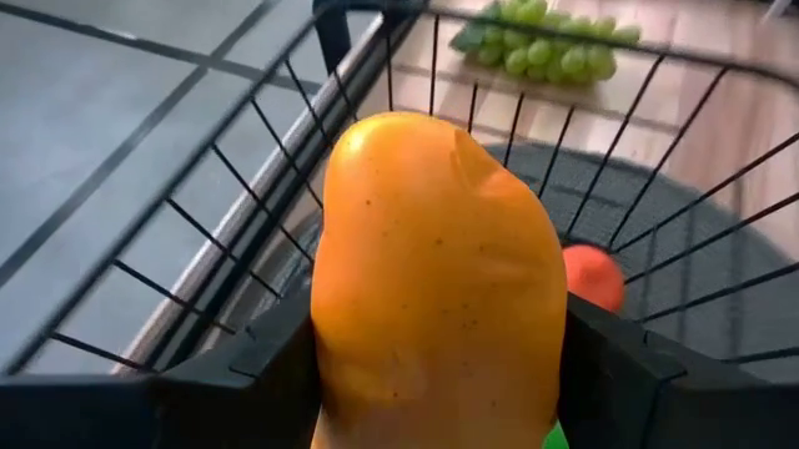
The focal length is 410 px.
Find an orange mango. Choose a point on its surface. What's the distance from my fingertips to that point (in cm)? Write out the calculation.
Where the fingertips would meet: at (439, 299), depth ≈ 11.0 cm
Orange mango: at (436, 275), depth ≈ 7.2 cm
Forward = object depth - fingertip depth = 7.2 - 11.0 = -3.8 cm
Right of the fingertips ≈ -0.4 cm
Down from the fingertips ≈ -1.1 cm
Total distance = sqrt(forward^2 + right^2 + down^2) = sqrt((-3.8)^2 + (-0.4)^2 + (-1.1)^2) = 4.0 cm
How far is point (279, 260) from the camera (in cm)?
27.0
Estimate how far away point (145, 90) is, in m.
1.725
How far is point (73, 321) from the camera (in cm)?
120.0
